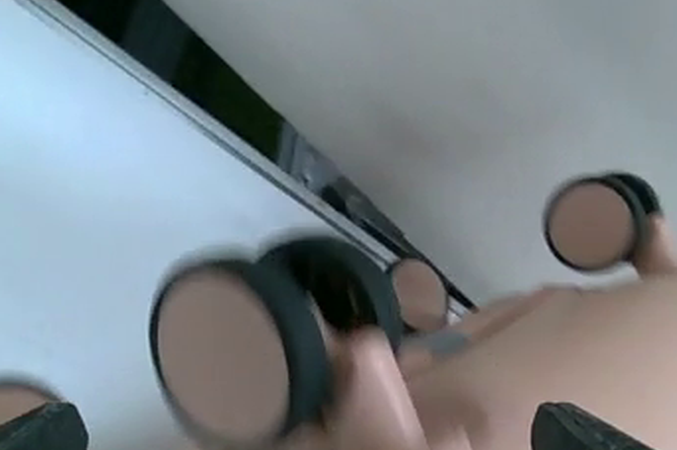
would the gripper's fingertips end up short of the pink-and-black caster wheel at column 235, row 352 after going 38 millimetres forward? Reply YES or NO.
NO
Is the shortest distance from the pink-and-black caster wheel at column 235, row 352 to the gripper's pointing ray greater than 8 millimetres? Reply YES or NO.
YES
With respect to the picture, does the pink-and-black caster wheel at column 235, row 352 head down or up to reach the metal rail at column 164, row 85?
Up
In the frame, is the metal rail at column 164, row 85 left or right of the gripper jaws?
Left
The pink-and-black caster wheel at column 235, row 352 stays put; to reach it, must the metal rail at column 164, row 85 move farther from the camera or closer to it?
Closer
